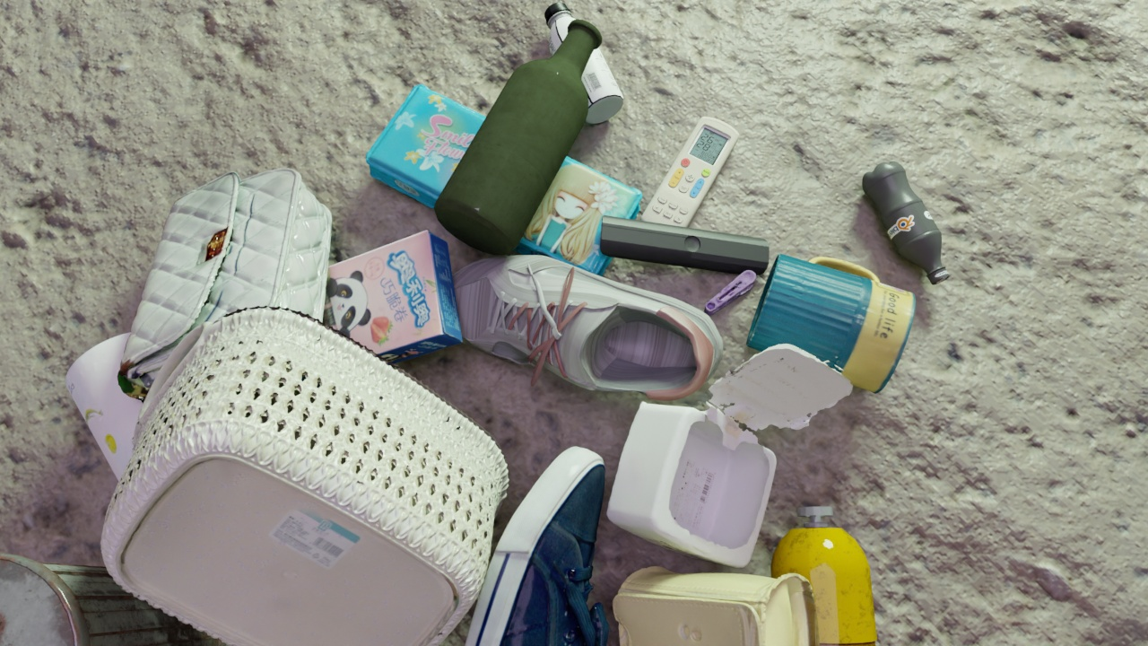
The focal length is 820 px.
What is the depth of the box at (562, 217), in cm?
71.2
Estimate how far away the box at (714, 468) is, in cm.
59.2
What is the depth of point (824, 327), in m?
0.61
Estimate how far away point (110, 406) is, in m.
0.60
